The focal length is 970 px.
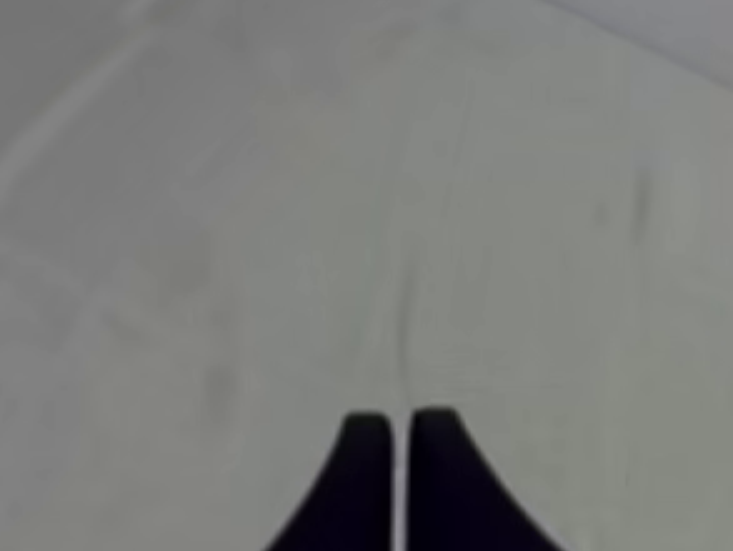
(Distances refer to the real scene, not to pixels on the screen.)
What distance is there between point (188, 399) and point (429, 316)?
11.2 cm

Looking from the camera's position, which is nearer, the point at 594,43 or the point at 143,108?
the point at 143,108

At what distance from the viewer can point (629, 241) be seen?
0.481 m

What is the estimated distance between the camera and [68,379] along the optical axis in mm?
340

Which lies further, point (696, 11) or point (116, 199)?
point (696, 11)

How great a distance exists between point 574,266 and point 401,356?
114 mm

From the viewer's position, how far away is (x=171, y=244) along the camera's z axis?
40.1 centimetres

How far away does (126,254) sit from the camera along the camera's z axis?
391mm

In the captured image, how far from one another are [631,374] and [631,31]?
335 mm

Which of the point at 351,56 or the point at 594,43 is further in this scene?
the point at 594,43

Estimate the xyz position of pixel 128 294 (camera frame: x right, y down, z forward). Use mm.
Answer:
(-94, 8, 376)

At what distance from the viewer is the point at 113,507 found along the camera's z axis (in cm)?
30.8

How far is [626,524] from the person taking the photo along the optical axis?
13.86 inches

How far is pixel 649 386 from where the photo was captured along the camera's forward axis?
0.409 metres

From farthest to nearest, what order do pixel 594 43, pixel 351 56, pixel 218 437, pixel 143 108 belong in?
pixel 594 43
pixel 351 56
pixel 143 108
pixel 218 437

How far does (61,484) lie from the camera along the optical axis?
0.308m

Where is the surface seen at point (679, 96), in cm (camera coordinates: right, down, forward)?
(20.9, -11.9, 61.8)

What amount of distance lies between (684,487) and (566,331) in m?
0.088

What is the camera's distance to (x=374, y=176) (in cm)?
46.6

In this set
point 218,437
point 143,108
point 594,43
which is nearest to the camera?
point 218,437

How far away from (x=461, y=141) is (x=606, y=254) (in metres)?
0.098

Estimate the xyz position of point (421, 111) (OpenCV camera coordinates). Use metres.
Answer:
(0.030, -0.088, 0.517)

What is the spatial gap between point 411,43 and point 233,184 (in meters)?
0.181
